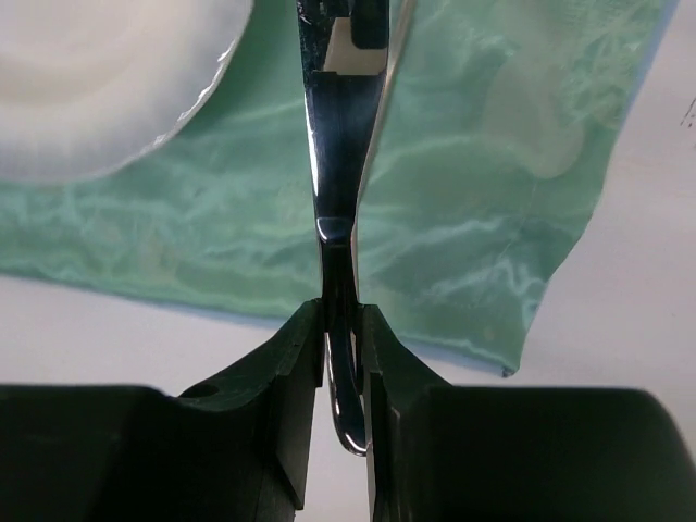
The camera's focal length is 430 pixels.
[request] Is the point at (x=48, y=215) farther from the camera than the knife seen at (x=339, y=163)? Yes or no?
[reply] yes
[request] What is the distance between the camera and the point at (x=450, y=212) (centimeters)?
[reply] 21.3
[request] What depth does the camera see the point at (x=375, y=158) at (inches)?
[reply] 8.2
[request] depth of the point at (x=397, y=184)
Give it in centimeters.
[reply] 21.2
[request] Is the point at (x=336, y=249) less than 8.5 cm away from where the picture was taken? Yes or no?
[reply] no
